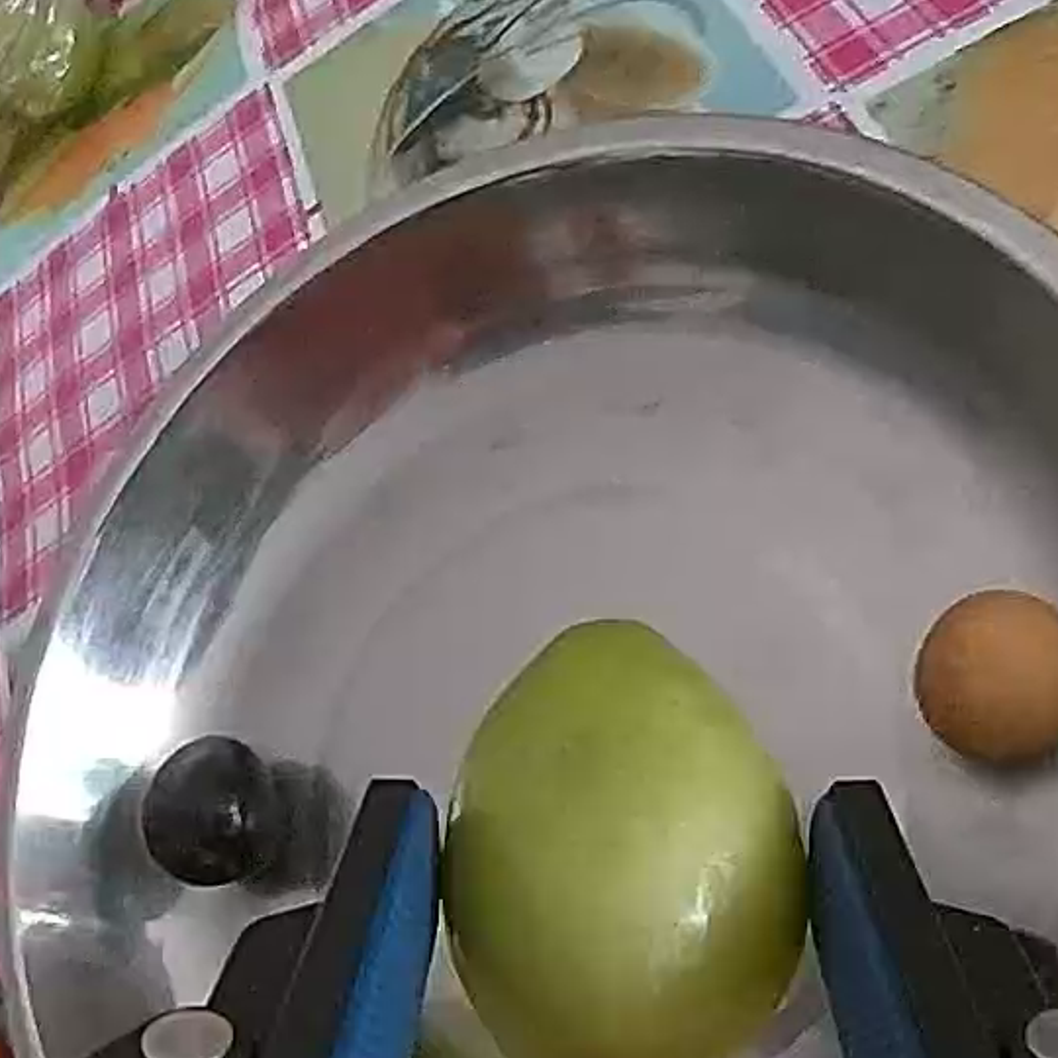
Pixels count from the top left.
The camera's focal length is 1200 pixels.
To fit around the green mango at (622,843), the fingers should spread 3.8 cm.
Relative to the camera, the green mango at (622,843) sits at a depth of 11.0 cm.
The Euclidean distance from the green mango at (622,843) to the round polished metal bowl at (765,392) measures 12.2 cm.
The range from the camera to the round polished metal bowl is 21.6 cm.
